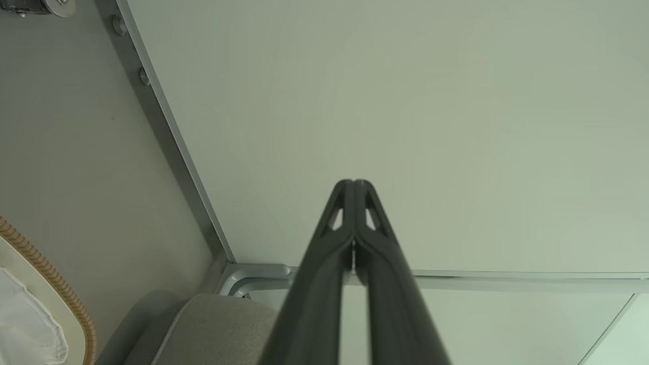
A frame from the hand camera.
deeper of the point at [79, 40] and the point at [15, 28] ... the point at [79, 40]
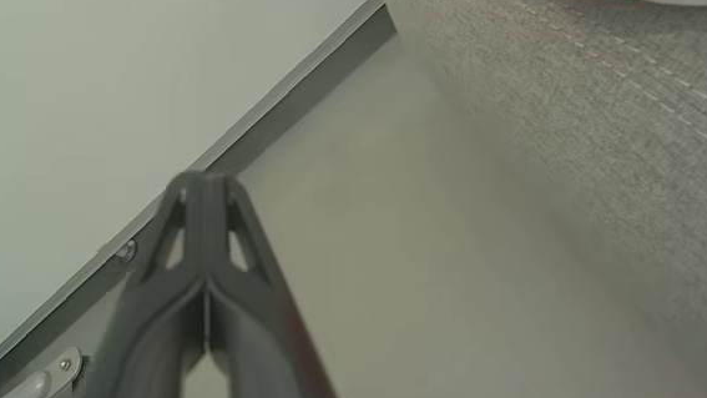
deeper of the point at [30, 172] and the point at [549, 253] ... the point at [30, 172]
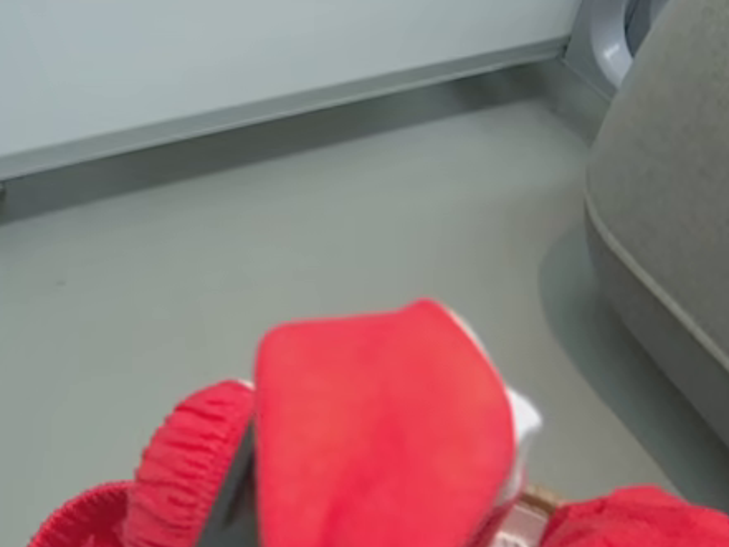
deeper of the point at [453, 346] and the point at [633, 524] ... the point at [633, 524]
